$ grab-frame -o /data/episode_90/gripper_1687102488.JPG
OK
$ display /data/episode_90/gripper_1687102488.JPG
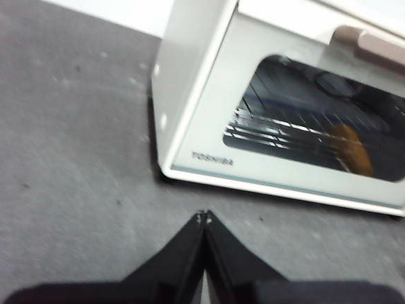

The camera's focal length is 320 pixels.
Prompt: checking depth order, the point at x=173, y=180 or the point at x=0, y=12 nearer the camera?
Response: The point at x=173, y=180.

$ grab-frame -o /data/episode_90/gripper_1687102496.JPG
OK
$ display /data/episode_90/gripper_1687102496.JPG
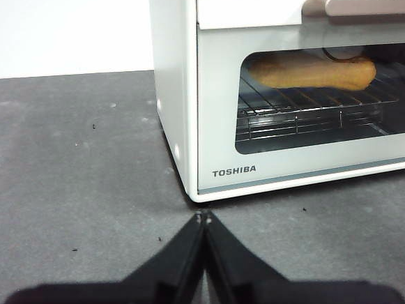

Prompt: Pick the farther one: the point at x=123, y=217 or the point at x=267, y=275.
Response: The point at x=123, y=217.

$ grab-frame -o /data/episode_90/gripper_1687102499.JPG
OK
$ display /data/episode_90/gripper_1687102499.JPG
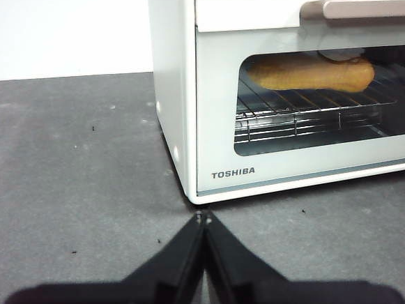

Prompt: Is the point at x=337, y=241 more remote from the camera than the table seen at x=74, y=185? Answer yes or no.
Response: No.

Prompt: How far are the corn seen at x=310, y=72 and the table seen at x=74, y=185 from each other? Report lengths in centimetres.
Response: Approximately 28.1 centimeters.

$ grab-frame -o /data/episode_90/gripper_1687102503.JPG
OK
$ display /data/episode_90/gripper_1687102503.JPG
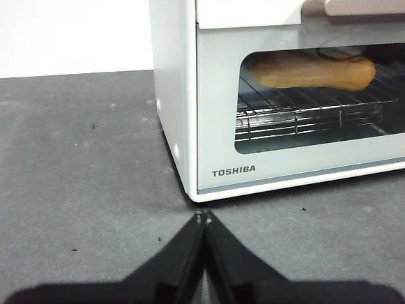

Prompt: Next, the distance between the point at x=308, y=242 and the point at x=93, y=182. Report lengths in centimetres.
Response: Approximately 23.1 centimeters.

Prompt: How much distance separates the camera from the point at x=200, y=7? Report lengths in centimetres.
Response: Approximately 20.8 centimeters.

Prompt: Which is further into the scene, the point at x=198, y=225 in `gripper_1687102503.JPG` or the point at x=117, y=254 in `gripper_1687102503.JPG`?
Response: The point at x=117, y=254 in `gripper_1687102503.JPG`.

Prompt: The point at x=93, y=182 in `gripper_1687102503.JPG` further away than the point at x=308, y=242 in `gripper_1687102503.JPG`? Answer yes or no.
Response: Yes.

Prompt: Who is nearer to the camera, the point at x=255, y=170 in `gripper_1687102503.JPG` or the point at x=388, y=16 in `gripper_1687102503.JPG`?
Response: The point at x=388, y=16 in `gripper_1687102503.JPG`.

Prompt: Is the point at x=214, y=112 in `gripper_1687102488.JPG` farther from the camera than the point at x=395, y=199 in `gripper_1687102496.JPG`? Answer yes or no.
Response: No.

